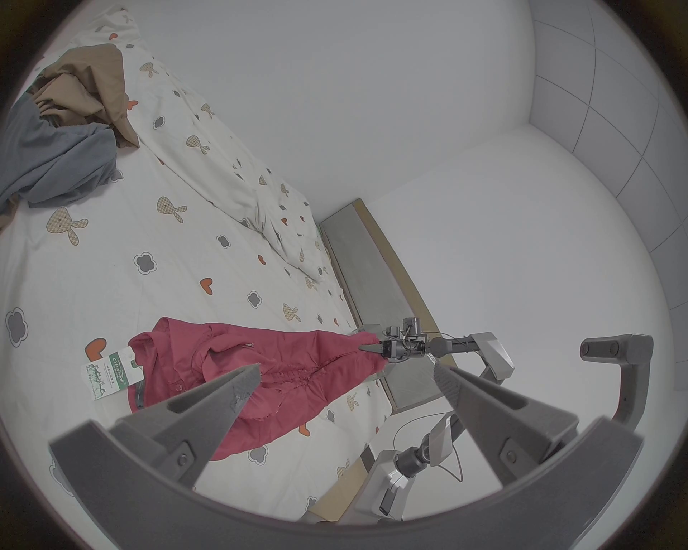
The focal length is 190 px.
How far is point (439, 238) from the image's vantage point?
1245 millimetres

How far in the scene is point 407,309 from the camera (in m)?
1.041

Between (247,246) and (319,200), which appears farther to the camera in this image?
(319,200)

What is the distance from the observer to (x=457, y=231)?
1.206 metres

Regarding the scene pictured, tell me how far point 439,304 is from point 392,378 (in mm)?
542

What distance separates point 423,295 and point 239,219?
3.638 ft

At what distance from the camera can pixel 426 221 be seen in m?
1.322

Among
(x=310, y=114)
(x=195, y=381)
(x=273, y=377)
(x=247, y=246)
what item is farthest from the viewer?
(x=310, y=114)

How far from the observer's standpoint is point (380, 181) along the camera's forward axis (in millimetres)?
1385

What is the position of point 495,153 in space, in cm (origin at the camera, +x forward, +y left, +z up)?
(122.4, -139.7, 113.7)

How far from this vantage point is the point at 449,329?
1038 mm

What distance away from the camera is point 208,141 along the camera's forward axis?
1.503ft

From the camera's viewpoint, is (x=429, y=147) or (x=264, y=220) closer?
(x=264, y=220)

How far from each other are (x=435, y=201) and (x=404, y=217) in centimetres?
29.4

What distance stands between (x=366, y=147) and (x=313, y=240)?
29.01 inches

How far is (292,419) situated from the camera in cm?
34.0

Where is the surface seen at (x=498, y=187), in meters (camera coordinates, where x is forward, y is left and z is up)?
(1.148, -1.251, 0.717)

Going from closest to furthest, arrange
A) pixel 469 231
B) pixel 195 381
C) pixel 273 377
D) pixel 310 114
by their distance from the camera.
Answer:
pixel 195 381, pixel 273 377, pixel 310 114, pixel 469 231

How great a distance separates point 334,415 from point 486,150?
2.245 m

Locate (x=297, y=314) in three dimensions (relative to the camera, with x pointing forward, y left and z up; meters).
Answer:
(0.639, 0.162, -0.133)

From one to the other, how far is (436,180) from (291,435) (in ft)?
5.973

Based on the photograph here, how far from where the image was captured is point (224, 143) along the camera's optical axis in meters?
0.597

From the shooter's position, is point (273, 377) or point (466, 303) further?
point (466, 303)
